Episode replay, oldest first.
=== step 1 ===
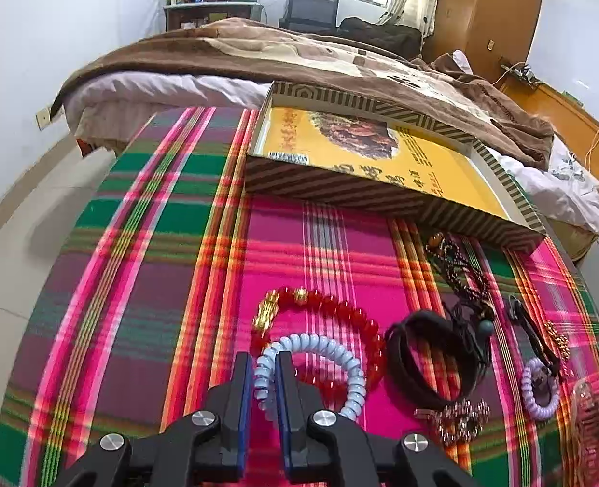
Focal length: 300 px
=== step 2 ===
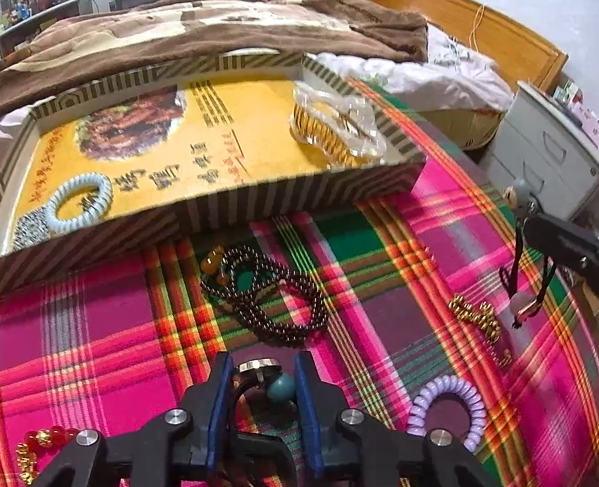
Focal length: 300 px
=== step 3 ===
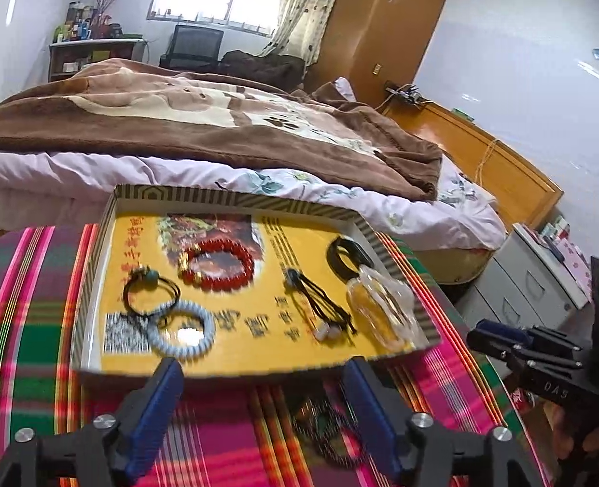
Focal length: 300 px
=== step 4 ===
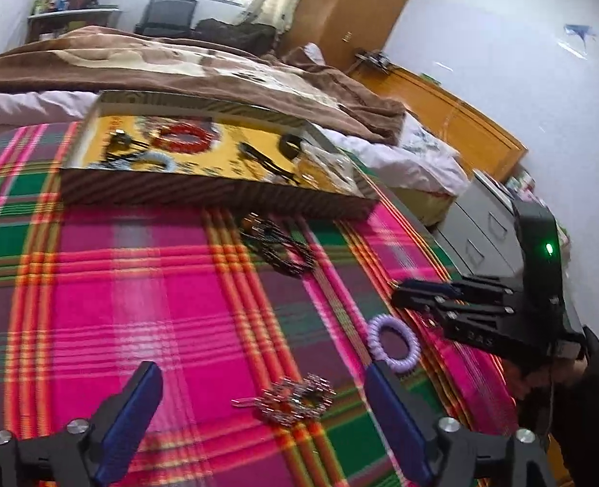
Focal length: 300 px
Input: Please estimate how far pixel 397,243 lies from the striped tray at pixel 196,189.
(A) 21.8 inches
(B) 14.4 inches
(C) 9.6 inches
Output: C
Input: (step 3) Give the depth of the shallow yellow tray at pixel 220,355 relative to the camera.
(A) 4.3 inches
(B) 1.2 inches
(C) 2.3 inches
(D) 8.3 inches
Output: D
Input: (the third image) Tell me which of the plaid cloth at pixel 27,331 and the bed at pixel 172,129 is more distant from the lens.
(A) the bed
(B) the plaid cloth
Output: A
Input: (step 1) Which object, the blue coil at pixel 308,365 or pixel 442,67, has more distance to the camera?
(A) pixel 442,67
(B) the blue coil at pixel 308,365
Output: A
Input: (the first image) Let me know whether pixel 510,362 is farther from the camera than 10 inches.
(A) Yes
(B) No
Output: B
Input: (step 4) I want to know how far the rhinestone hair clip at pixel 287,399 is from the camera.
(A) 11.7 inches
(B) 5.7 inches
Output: B
